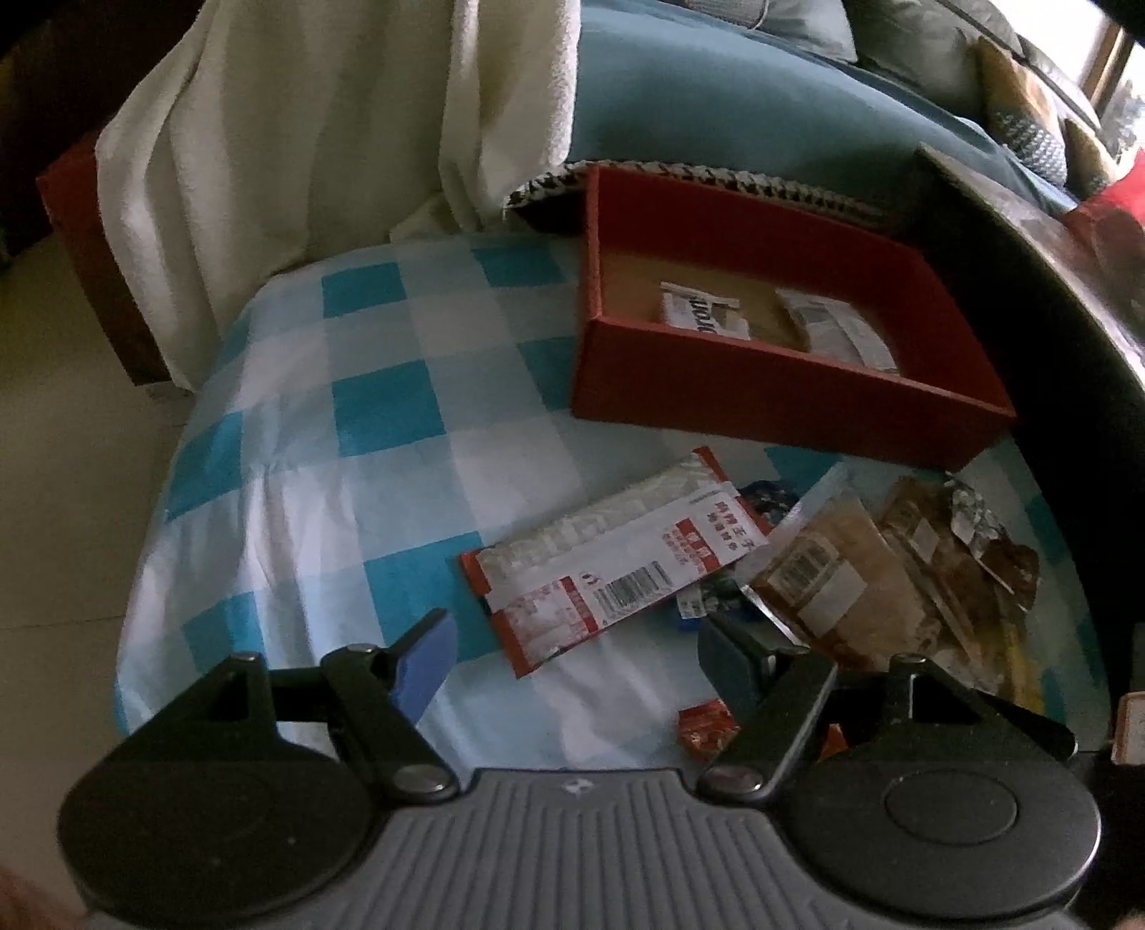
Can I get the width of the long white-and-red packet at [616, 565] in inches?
2.1 inches
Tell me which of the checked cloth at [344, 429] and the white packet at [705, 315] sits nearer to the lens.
the checked cloth
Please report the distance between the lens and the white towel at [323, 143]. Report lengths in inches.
11.3 inches
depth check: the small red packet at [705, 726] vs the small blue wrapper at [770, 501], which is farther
the small blue wrapper
